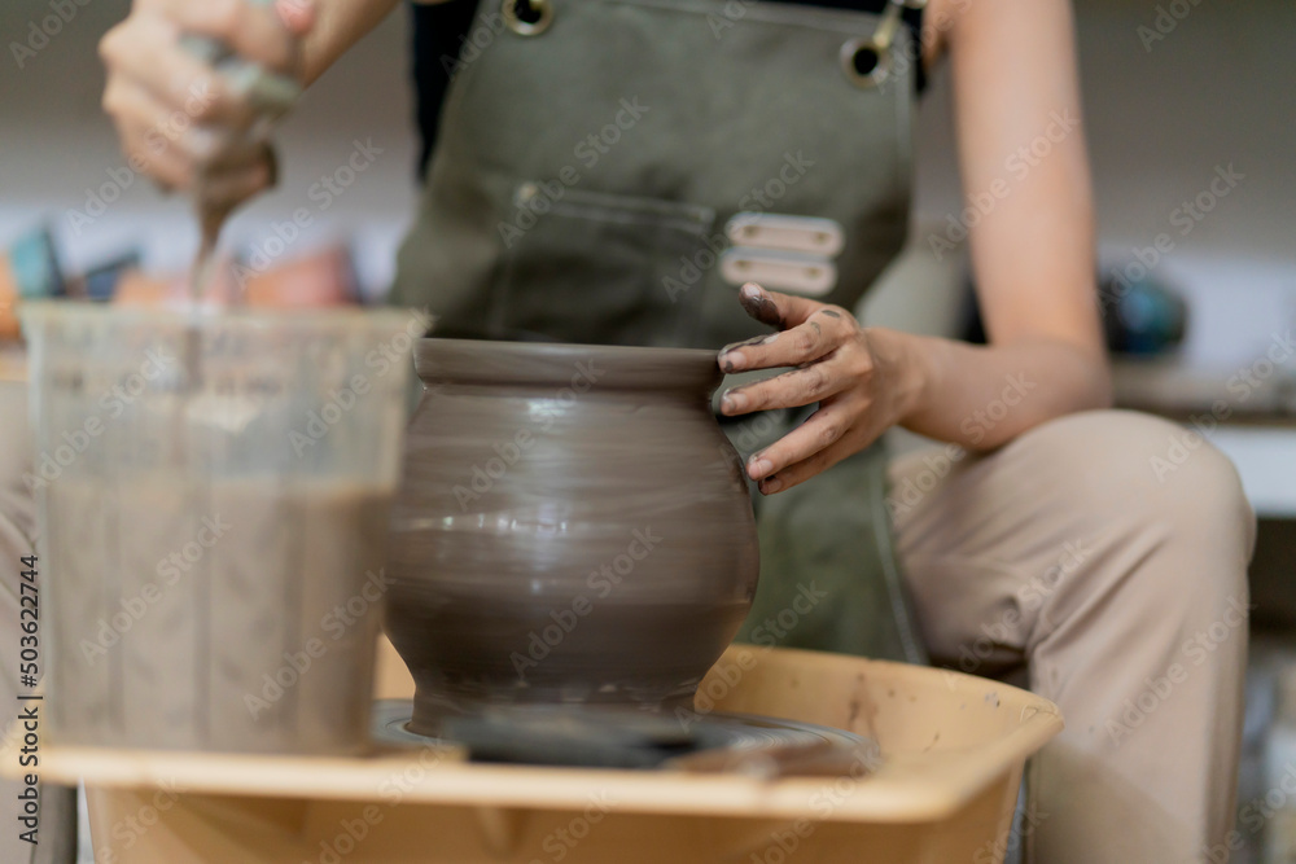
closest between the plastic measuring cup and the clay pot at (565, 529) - the plastic measuring cup
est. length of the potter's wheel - 22.2 cm
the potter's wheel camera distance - 78.0 cm
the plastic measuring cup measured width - 14.7 cm
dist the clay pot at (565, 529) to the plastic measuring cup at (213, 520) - 19.8 cm
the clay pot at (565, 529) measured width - 18.4 cm
